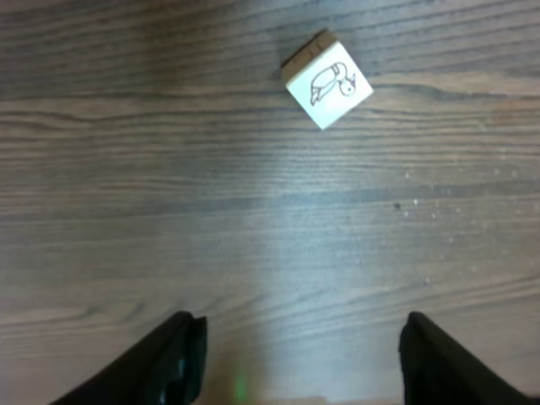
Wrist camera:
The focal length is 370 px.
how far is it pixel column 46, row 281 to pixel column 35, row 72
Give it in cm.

15.5 centimeters

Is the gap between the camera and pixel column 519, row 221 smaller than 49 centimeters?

Yes

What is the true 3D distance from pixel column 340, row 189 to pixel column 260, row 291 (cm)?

10.7 centimeters

